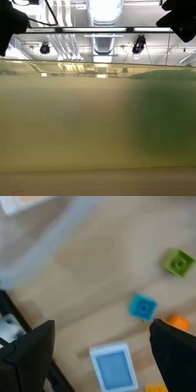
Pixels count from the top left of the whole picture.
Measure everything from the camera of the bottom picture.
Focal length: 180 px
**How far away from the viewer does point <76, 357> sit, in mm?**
Point <76, 357> is at a depth of 326 mm.

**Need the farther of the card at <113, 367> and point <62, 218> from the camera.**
Given the card at <113, 367> and point <62, 218>, the farther one from the lens is the card at <113, 367>.

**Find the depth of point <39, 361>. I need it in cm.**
Point <39, 361> sits 7.8 cm from the camera.

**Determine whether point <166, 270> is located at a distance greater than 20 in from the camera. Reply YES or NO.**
NO

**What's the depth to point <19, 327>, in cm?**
The camera sees point <19, 327> at a depth of 28.7 cm.

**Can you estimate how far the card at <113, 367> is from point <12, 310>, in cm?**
A straight line from point <12, 310> to the card at <113, 367> would be 20.2 cm long.

